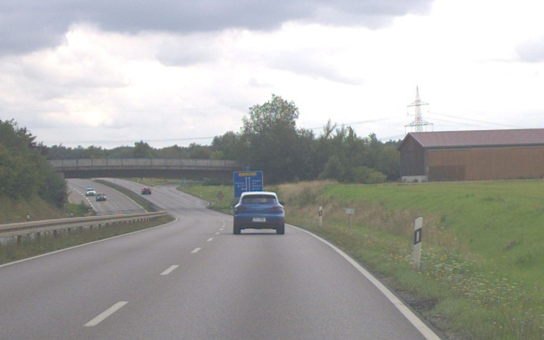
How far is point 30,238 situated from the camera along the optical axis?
145 ft

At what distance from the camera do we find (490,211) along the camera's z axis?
206 feet

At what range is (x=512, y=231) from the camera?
50816 mm

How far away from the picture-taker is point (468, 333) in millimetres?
18598

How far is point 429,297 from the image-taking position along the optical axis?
24.2m

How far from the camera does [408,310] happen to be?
21.2 m
